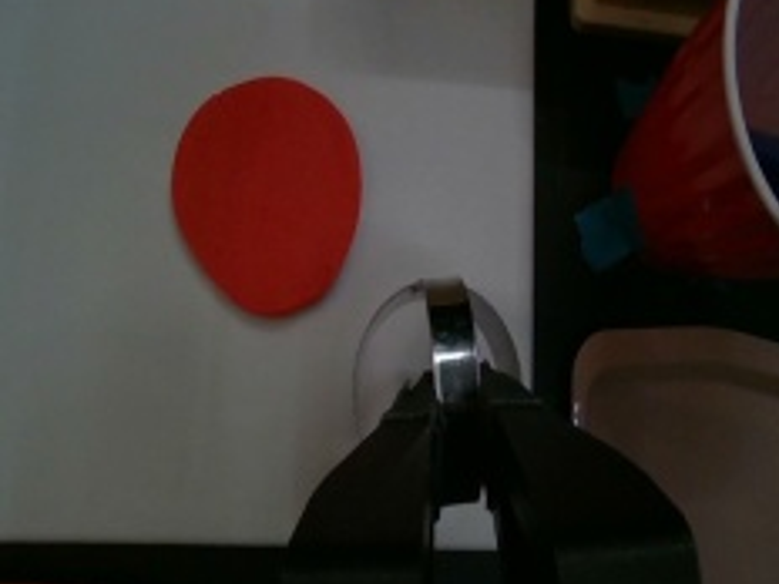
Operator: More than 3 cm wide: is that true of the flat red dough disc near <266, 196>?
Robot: Yes.
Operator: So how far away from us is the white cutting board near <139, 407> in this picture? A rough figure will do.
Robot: 21 cm.
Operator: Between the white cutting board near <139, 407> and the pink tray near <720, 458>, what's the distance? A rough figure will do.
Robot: 25 cm.
